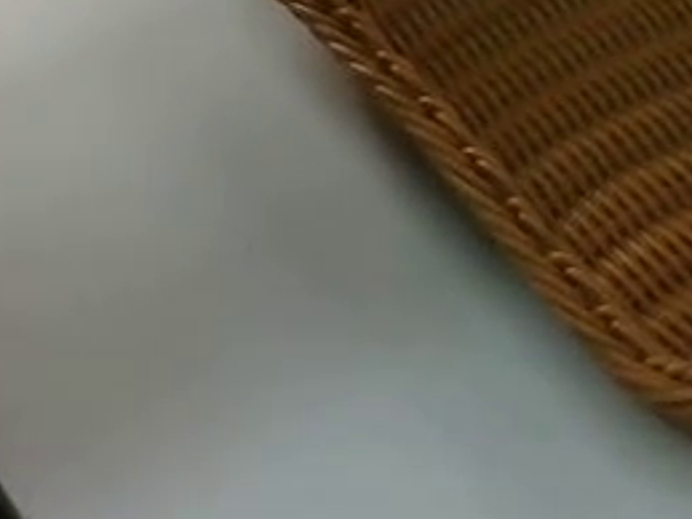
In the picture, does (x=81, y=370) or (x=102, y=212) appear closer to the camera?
(x=81, y=370)

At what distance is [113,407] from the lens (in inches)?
19.46

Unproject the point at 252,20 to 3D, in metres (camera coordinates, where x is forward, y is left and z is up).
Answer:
(0.615, 0.035, 0.090)

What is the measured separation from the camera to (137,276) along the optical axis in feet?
1.738

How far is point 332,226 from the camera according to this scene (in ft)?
1.769

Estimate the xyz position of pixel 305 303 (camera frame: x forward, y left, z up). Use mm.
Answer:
(517, 13, -14)

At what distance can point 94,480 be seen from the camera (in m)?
0.477

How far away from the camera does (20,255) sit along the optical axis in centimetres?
54.0

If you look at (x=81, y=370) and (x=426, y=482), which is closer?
(x=426, y=482)

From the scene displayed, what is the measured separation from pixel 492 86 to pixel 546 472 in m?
0.154

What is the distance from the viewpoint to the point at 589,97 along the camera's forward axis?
553mm

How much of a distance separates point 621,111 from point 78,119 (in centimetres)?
19.0

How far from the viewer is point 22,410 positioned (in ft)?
1.627

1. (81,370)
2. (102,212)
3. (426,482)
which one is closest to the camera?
(426,482)

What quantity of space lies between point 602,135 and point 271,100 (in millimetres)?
122

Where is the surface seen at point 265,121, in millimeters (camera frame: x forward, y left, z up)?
(577, 28, 48)

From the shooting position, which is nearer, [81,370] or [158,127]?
[81,370]

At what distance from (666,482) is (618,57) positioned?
172mm

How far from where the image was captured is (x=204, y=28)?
2.011 ft

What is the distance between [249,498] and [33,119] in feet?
0.607

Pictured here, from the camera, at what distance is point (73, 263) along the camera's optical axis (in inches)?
21.11

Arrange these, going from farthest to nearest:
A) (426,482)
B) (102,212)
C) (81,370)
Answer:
1. (102,212)
2. (81,370)
3. (426,482)
